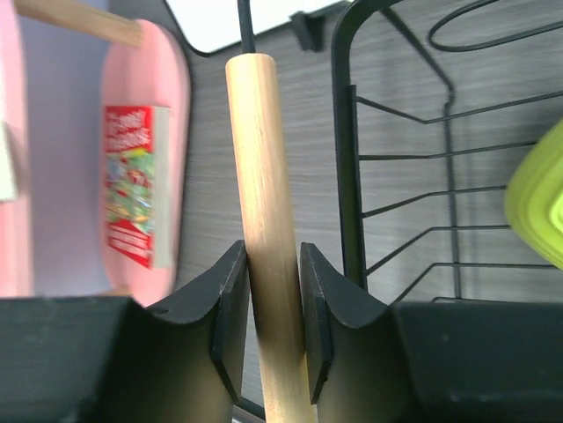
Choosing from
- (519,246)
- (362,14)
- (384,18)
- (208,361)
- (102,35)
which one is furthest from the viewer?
(102,35)

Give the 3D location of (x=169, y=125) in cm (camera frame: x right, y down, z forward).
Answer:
(-13.2, -9.9, 39.9)

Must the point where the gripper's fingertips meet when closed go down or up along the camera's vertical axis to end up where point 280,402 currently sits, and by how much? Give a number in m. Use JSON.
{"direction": "down", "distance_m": 0.052}

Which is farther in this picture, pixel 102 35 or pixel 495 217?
pixel 102 35

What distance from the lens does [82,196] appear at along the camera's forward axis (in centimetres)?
53.5

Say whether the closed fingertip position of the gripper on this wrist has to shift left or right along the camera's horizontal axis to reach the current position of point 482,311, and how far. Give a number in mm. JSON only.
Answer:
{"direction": "right", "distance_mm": 23}

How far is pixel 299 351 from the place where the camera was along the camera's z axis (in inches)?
4.99

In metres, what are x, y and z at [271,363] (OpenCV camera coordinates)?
(-0.004, 0.055, 0.125)

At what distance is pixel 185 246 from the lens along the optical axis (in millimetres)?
460

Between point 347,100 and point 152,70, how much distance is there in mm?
346

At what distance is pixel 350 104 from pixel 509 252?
0.182 m

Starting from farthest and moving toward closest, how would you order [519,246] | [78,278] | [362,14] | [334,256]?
[78,278] > [334,256] > [519,246] > [362,14]

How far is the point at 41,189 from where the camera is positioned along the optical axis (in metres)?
0.495

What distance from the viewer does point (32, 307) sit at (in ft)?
0.111

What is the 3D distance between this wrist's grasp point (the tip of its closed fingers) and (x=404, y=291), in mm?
184

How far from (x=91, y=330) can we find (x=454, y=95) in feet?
0.918

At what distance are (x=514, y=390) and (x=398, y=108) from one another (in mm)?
276

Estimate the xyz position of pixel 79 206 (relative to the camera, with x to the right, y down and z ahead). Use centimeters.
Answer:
(-31.7, -0.7, 53.3)

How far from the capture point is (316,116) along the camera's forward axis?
0.322 meters

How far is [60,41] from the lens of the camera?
0.490 meters

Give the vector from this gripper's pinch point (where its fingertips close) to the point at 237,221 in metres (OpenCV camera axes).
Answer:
(-0.049, -0.006, 0.248)

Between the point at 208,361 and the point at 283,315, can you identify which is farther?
the point at 283,315

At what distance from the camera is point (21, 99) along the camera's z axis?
0.276 metres

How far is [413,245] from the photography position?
0.283 m

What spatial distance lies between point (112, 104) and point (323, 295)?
479mm

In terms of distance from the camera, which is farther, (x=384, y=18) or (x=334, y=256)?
(x=334, y=256)

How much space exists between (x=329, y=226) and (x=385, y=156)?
0.086 meters
